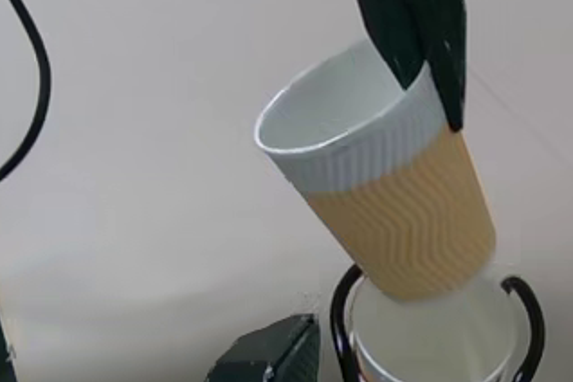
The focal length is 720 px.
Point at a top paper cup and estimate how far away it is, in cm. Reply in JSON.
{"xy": [372, 154], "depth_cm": 21.7}
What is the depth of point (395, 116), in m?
0.214
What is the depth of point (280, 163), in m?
0.229
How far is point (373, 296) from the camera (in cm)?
28.8
